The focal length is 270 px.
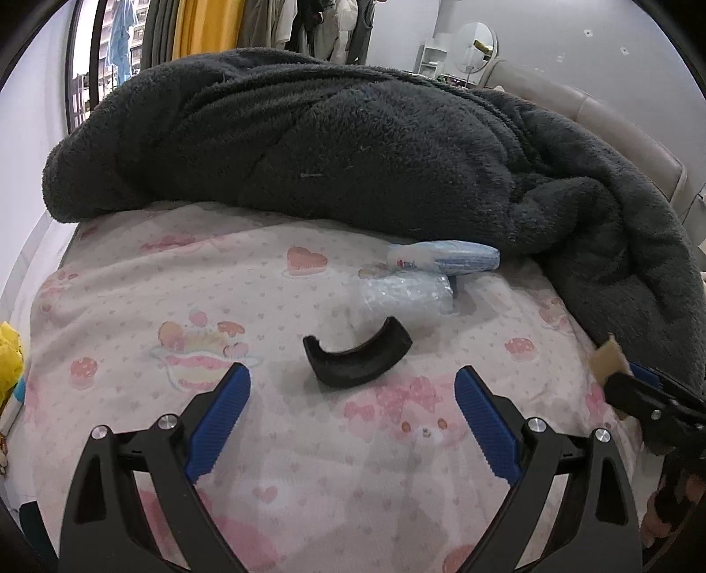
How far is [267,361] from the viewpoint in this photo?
0.129 metres

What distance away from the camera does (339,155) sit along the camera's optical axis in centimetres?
19.7

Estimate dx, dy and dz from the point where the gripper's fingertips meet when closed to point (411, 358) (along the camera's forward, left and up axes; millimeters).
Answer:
(16, -34, -3)

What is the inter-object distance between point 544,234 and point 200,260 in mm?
300

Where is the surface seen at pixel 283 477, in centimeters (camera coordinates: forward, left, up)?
(8.8, 2.7, -7.5)

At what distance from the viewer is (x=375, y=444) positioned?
107mm

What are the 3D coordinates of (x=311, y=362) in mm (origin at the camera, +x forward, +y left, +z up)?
(120, 18, -32)

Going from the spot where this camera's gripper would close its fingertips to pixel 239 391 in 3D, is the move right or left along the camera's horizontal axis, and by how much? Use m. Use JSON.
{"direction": "left", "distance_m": 0.045}

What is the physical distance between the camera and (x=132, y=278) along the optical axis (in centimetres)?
14.0

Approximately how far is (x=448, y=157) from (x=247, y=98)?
0.599ft

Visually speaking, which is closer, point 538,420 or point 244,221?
point 538,420

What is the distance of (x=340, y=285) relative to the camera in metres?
0.183

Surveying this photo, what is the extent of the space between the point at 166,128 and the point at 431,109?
0.248 metres

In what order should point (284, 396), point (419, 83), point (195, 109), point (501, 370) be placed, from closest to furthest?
point (284, 396) → point (501, 370) → point (195, 109) → point (419, 83)

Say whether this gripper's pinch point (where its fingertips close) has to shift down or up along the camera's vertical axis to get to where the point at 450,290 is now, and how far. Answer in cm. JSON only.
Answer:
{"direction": "up", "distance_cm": 3.6}

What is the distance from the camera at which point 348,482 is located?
0.092m

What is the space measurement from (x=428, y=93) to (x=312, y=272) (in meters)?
0.218

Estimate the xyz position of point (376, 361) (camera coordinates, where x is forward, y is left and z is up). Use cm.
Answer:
(13.0, -1.2, -3.4)

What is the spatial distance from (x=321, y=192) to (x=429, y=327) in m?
0.137

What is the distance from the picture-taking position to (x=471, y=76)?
141.9 cm

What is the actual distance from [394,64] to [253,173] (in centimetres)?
239.0

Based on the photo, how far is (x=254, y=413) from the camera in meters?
0.107

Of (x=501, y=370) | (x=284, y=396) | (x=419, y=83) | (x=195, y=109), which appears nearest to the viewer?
(x=284, y=396)

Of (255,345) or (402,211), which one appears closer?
(255,345)

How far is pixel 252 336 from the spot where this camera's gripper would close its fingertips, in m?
0.054

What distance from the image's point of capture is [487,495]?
0.090 metres

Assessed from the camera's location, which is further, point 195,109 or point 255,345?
point 195,109
